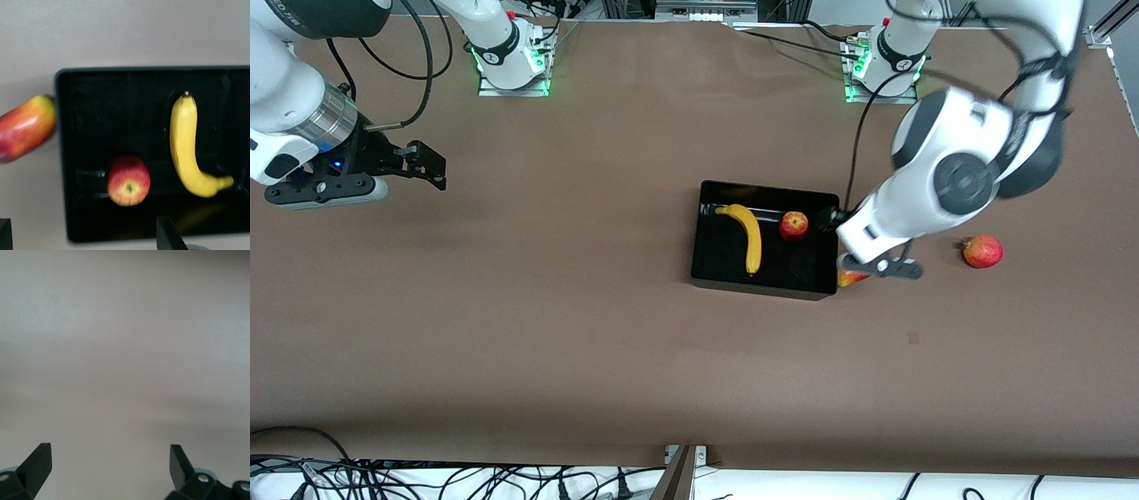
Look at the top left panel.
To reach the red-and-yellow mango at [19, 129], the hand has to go left.
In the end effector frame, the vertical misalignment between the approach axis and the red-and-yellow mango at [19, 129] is 0.048 meters up.
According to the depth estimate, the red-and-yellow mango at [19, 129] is 0.328 meters from the camera.
